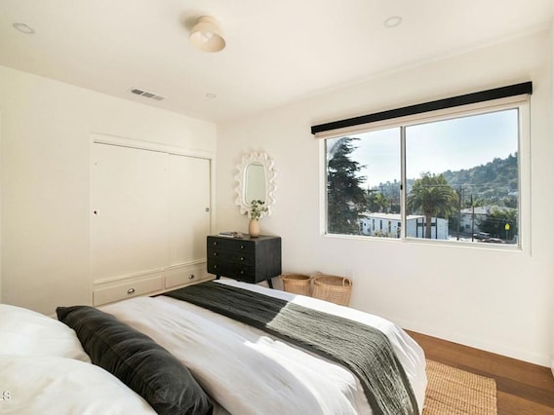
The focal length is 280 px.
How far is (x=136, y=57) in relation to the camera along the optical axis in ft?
7.89

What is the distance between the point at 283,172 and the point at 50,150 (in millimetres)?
2467

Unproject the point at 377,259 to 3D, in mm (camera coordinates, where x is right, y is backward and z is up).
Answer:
(1035, -2822, -534)

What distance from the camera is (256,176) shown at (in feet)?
12.7

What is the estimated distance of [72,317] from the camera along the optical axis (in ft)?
4.58

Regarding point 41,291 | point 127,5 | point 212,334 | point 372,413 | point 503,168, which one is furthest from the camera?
point 41,291

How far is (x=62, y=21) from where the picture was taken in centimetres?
195

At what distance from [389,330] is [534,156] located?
1.80 metres

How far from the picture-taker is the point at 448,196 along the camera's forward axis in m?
2.53

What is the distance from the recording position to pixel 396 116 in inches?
105

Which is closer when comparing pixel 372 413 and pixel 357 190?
pixel 372 413

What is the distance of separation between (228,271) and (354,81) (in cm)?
260

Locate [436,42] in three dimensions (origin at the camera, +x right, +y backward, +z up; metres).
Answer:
(1.27, -2.20, 1.32)

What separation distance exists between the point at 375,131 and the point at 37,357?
297cm

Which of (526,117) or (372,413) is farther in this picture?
(526,117)

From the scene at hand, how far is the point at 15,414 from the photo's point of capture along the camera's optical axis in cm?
62

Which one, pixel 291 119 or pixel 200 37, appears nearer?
pixel 200 37

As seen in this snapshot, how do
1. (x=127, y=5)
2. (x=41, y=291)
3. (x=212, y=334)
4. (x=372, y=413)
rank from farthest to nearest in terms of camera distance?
(x=41, y=291) → (x=127, y=5) → (x=212, y=334) → (x=372, y=413)

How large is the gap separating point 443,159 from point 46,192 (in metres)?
3.85

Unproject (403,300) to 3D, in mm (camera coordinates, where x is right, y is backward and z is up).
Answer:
(1228, -2675, -904)

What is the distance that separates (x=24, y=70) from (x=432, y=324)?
445 centimetres

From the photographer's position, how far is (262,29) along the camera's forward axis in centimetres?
203

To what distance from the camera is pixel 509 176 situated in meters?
2.25
